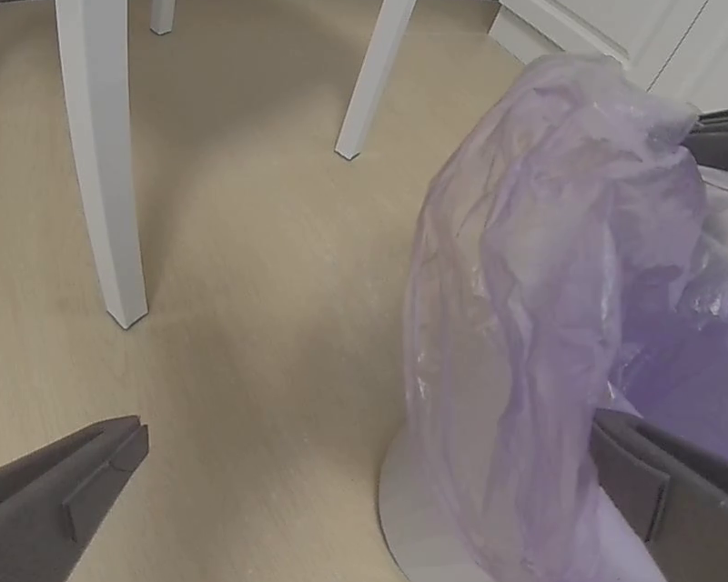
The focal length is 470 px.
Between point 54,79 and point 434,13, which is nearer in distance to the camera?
point 54,79

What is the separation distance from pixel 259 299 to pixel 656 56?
790mm

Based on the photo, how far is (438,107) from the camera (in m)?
0.710

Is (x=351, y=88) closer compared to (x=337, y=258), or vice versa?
(x=337, y=258)

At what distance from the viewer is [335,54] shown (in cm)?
71.8

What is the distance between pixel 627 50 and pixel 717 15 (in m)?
0.180

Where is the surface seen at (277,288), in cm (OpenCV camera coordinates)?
(-8.0, -0.1, 43.7)

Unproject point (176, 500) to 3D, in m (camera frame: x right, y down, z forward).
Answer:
(-0.129, 0.152, 0.314)

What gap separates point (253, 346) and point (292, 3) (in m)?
0.716

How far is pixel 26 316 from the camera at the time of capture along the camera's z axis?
13.41 inches

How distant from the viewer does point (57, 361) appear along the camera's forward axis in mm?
332

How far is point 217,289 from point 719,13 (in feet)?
2.823

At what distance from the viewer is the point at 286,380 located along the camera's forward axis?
1.282 ft

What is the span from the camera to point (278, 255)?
0.458 metres

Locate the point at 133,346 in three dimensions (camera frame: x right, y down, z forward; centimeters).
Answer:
(-18.5, 5.0, 36.2)

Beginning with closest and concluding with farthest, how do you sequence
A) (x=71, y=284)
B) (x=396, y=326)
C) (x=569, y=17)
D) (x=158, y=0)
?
(x=71, y=284), (x=396, y=326), (x=158, y=0), (x=569, y=17)

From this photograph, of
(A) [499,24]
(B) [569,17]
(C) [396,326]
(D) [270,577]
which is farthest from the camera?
(A) [499,24]

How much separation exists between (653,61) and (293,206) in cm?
70.5

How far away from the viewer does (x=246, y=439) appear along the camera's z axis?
1.162 ft

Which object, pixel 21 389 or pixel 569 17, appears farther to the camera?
pixel 569 17

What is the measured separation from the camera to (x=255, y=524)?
323mm

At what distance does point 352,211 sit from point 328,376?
0.200 meters

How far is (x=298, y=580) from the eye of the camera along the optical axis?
31.0 centimetres
